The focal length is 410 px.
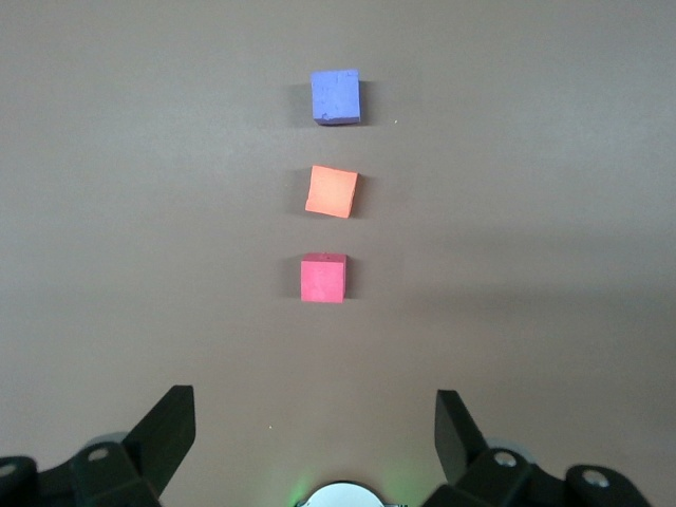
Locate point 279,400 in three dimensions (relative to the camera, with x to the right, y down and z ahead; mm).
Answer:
(-104, 239, 683)

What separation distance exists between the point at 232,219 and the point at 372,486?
512 mm

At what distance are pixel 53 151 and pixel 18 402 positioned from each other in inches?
17.58

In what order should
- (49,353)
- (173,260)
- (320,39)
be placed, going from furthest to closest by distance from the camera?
(49,353), (173,260), (320,39)

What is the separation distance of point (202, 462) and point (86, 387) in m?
0.24

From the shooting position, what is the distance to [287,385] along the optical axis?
2.217 feet

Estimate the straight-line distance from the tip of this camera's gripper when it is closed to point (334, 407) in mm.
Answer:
546

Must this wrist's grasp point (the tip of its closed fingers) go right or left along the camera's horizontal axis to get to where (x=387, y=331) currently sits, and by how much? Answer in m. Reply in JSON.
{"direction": "right", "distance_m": 0.082}

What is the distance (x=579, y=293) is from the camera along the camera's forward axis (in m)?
0.61

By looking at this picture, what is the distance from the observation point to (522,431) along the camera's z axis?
2.186ft

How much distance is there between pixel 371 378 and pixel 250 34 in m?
0.55

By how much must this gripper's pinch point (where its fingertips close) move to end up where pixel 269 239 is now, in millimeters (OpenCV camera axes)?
(-99, -91, 465)

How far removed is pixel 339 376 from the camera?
26.25 inches

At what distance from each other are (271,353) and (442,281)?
0.967 feet

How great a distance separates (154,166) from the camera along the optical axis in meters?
0.62

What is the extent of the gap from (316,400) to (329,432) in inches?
2.44

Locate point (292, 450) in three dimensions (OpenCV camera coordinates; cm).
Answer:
(-8.5, 33.1, 70.1)

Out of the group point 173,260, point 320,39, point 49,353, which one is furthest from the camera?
point 49,353

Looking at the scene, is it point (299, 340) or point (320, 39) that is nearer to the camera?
point (320, 39)

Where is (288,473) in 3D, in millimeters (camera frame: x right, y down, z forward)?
(-92, 377, 711)

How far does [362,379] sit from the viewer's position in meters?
0.67

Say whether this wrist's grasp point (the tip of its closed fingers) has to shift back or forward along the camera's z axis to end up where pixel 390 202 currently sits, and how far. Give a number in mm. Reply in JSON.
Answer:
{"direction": "forward", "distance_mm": 442}

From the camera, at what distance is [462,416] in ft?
0.42

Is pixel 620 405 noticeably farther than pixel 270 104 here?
Yes

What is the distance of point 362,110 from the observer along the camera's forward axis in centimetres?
58.4

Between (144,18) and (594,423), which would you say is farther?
(594,423)

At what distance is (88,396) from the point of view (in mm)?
703
